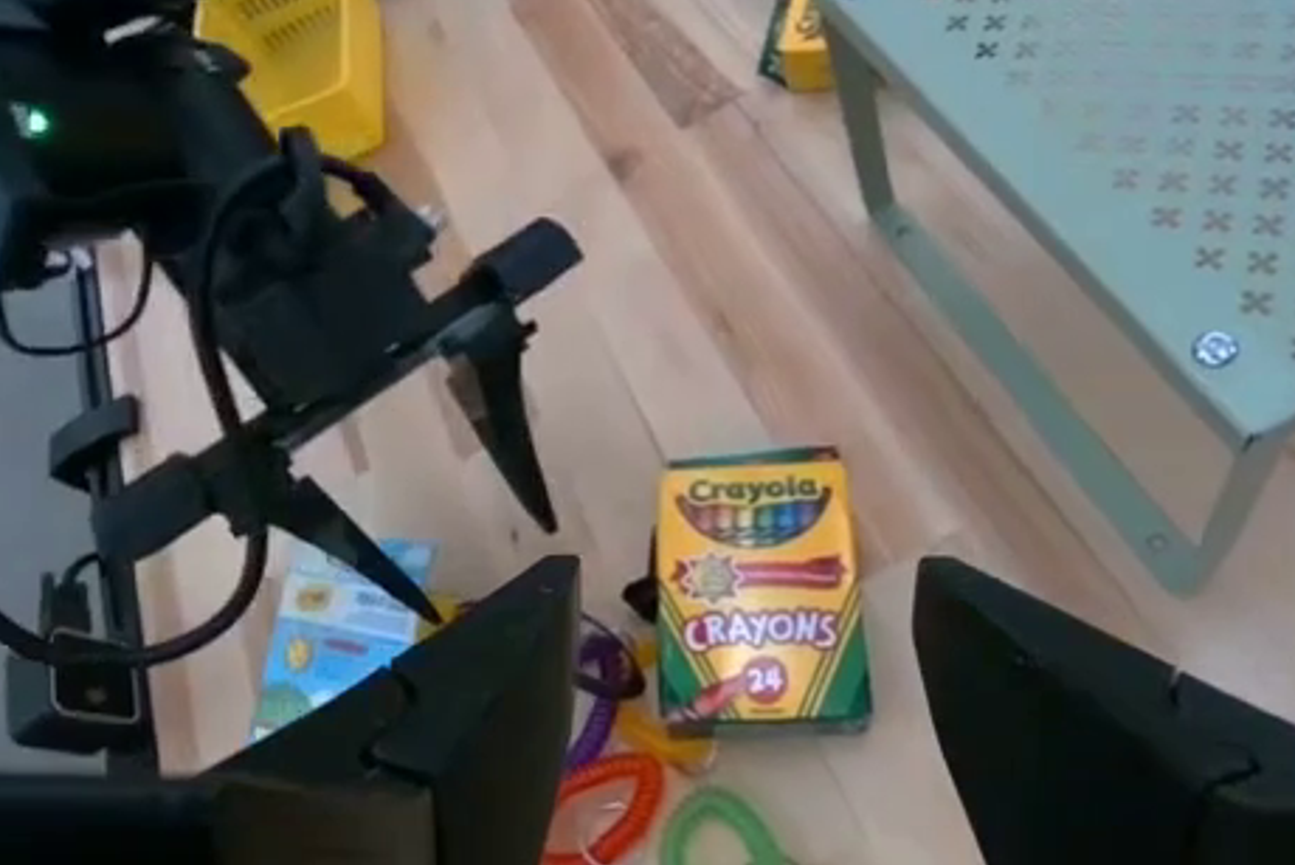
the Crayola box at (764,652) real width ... 7.0 centimetres
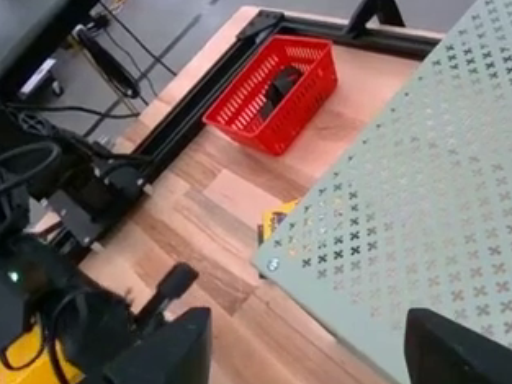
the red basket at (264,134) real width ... 15.8 centimetres
